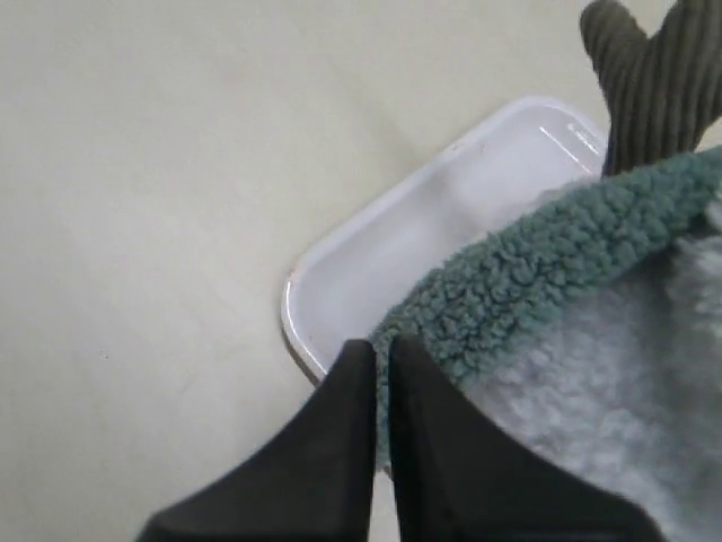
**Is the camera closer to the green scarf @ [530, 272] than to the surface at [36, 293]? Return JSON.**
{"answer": true}

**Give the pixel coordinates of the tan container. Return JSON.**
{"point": null}

